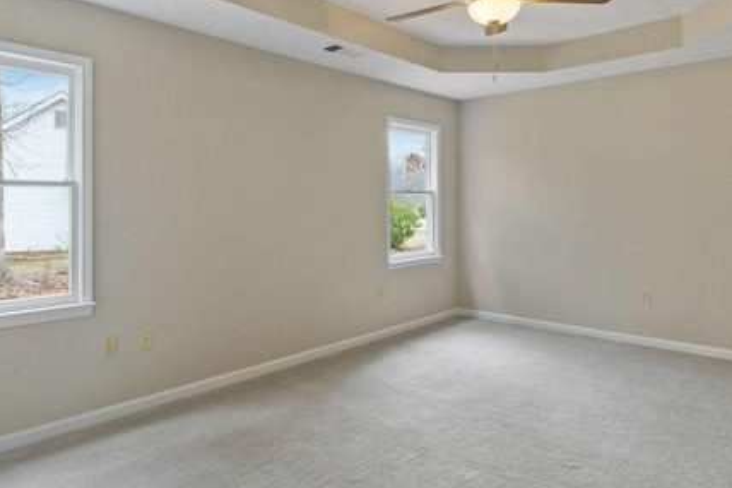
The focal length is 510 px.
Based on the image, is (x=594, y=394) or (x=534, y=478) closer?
(x=534, y=478)

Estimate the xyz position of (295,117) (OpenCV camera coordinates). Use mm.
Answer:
(-586, -1042, 4091)

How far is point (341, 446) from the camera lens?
285cm

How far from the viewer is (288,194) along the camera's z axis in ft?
13.4

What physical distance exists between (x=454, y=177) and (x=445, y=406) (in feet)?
10.3

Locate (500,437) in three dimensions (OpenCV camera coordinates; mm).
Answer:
(733, 1054, 2992)

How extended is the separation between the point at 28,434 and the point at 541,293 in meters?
4.53

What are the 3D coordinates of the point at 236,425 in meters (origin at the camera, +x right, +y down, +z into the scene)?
(-0.76, 1.04, 3.07)

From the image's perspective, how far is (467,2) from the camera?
2.77 metres

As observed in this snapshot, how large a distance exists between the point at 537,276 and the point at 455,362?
168 cm

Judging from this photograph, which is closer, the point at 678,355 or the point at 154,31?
the point at 154,31

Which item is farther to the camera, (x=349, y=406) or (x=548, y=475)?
(x=349, y=406)

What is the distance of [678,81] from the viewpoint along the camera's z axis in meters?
4.48

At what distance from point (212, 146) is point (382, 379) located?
2.09 metres

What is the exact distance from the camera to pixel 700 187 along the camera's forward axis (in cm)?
448

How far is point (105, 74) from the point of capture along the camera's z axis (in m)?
2.95

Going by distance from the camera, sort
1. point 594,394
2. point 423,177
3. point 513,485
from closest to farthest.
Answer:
point 513,485, point 594,394, point 423,177

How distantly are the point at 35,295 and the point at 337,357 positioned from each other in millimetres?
2360

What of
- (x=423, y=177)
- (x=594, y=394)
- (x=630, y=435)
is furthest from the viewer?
(x=423, y=177)

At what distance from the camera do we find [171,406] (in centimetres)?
333

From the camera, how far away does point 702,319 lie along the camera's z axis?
4.58 meters

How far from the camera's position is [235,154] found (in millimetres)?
3675

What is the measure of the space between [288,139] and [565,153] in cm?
285
